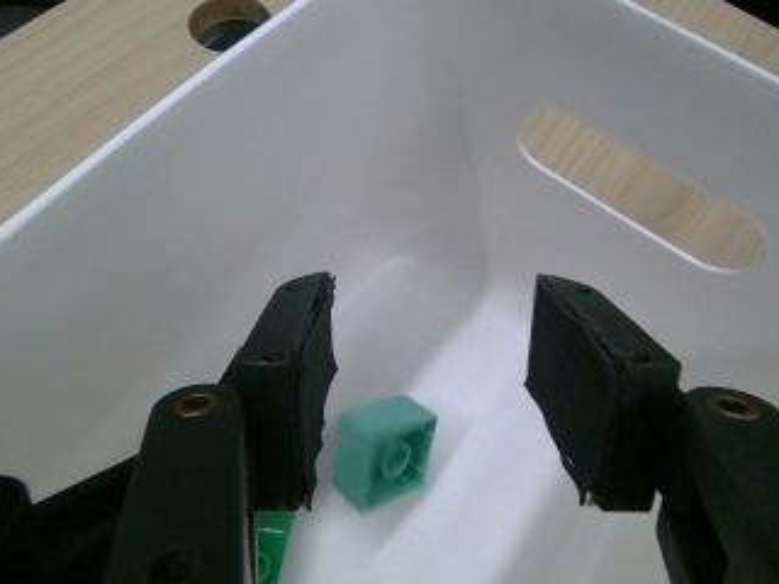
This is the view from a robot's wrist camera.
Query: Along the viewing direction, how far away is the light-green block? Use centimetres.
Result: The light-green block sits about 18.4 centimetres away.
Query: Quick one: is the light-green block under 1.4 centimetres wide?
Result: no
